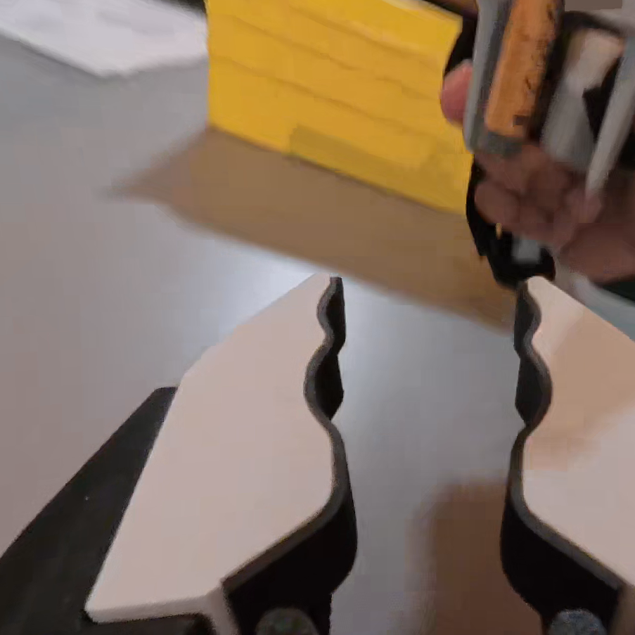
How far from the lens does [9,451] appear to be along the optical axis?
0.203m

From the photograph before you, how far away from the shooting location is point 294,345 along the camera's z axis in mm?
106

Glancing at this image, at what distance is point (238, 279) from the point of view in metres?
0.302

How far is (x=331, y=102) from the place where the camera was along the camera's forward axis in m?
0.402

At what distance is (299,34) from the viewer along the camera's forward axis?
37.9 cm

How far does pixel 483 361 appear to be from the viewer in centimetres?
29.1

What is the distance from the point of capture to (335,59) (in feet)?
1.251
